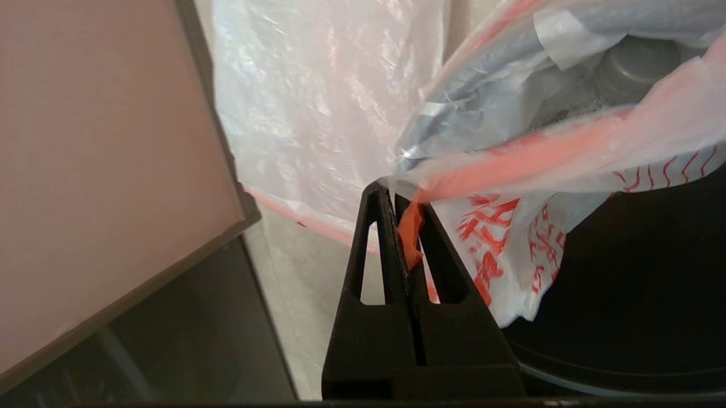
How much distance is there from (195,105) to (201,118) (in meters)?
0.024

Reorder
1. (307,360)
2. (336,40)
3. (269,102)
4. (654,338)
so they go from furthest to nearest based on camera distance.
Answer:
(307,360)
(269,102)
(336,40)
(654,338)

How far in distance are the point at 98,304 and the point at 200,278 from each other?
258 millimetres

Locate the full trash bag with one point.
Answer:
(511, 227)

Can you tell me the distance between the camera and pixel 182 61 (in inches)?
23.50

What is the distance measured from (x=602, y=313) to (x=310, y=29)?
404 mm

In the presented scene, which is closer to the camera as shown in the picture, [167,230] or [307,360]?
[167,230]

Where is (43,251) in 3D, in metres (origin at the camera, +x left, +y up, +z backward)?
(0.410, -0.056, -0.466)

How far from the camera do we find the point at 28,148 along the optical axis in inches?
17.52

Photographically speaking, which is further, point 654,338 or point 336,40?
point 336,40

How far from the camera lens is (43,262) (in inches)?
18.37

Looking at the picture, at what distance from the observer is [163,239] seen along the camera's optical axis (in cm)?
60.0

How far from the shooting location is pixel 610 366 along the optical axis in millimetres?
266

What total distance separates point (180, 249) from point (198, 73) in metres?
0.303

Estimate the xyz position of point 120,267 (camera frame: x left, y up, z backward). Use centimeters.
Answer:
(36.7, -8.9, -54.9)

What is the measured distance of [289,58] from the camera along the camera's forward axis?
0.454 m

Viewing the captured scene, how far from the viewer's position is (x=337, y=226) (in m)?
0.608

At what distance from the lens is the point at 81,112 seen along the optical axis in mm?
489

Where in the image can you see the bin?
[641, 272]
